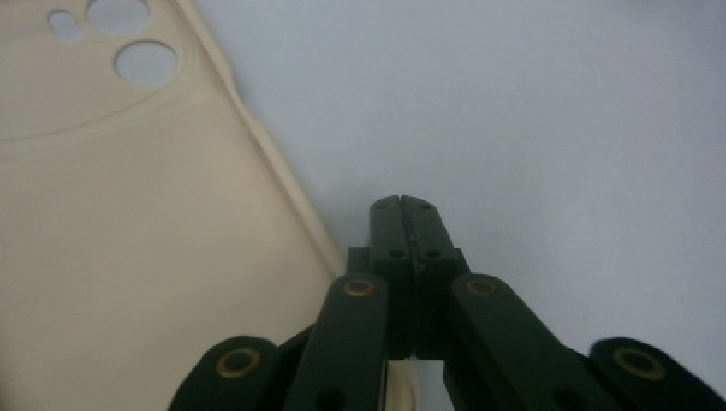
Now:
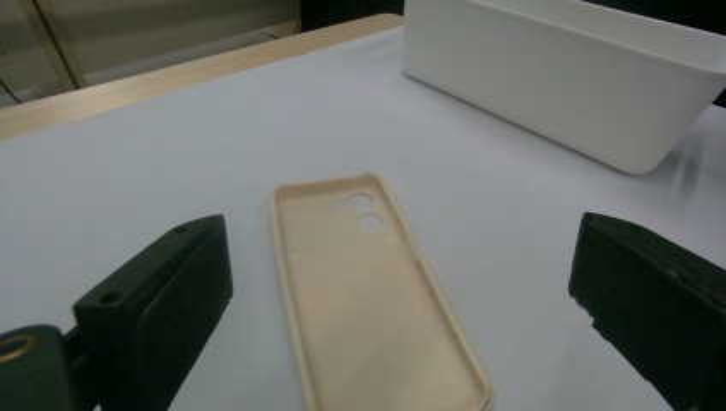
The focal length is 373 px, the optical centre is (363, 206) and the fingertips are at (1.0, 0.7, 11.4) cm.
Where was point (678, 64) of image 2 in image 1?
out of view
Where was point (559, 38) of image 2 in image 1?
out of view
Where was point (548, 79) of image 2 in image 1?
out of view
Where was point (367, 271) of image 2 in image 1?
[152, 175]
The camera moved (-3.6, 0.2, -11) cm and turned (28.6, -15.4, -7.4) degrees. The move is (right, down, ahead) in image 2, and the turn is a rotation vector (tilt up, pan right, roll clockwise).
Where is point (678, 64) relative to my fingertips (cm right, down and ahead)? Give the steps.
In image 1: out of view, so can't triangulate
Estimated depth ≈ 24.7 cm
Right of the camera ≈ 21.1 cm
Down from the camera ≈ -9.5 cm
Offset = (right, down, depth) - fingertips = (21.1, -9.5, 24.7) - (1.0, 0.7, 11.4) = (20.1, -10.2, 13.3) cm
Would closing now pinch that exact spot? no
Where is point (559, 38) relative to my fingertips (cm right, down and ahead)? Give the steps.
In image 1: out of view, so can't triangulate
Estimated depth ≈ 28.8 cm
Right of the camera ≈ 15.3 cm
Down from the camera ≈ -13.1 cm
Offset = (right, down, depth) - fingertips = (15.3, -13.1, 28.8) - (1.0, 0.7, 11.4) = (14.3, -13.8, 17.4) cm
Would closing now pinch that exact spot? no
